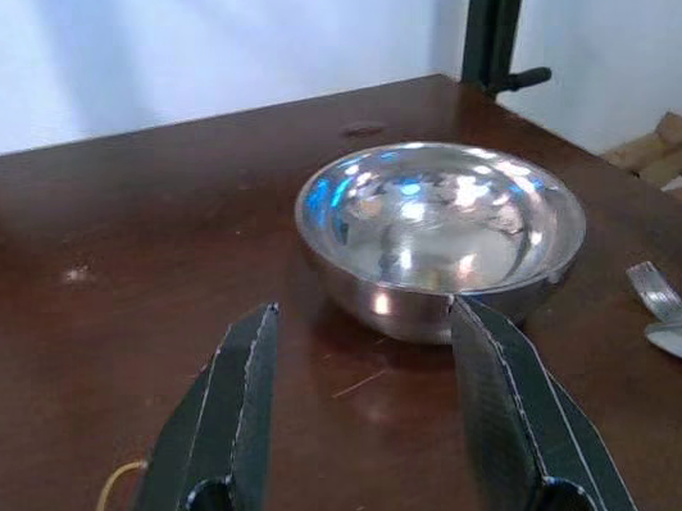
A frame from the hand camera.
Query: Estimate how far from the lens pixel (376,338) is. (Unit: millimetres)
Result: Relative to the camera, pixel (376,338) sits at a depth of 305 mm.
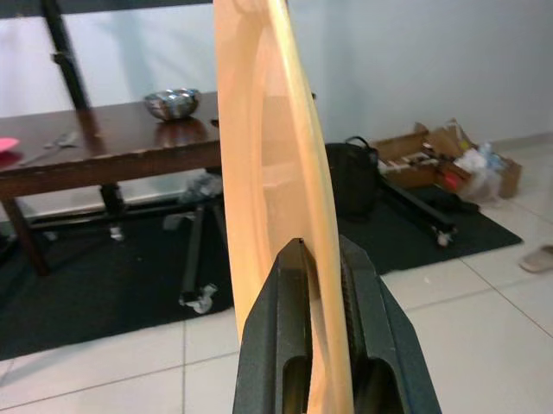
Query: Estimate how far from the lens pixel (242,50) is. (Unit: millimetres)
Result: Relative to the camera, pixel (242,50) sits at a depth of 151 mm.
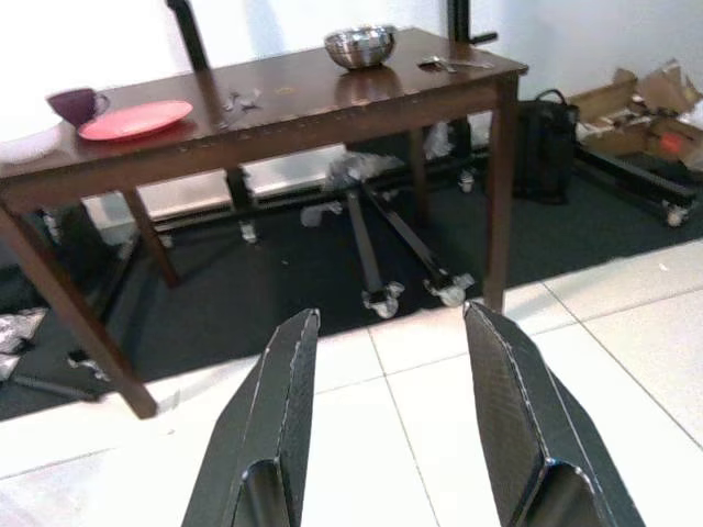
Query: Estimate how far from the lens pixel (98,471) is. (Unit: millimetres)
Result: Relative to the camera, pixel (98,471) sits at a depth of 976 mm.
